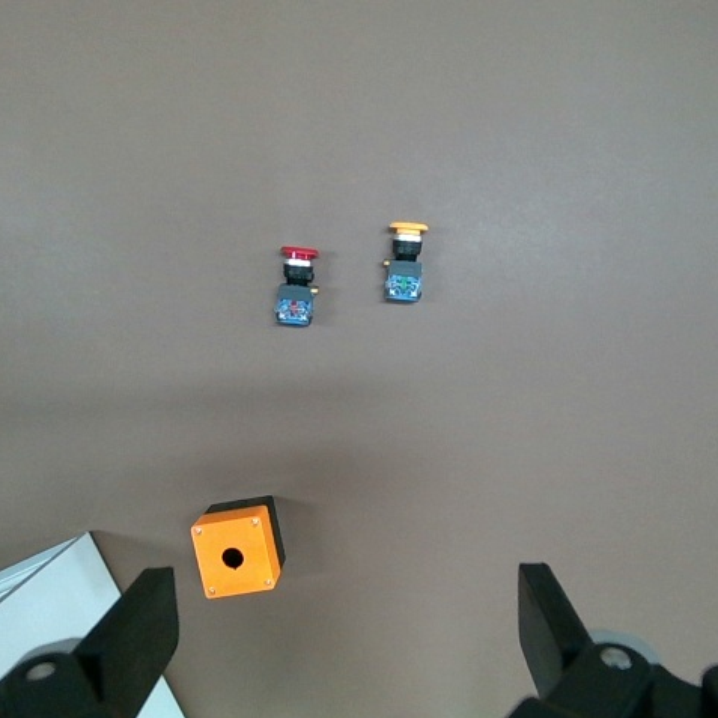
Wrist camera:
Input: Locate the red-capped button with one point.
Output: (298, 288)
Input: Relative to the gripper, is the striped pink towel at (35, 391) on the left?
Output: There isn't a striped pink towel in this view.
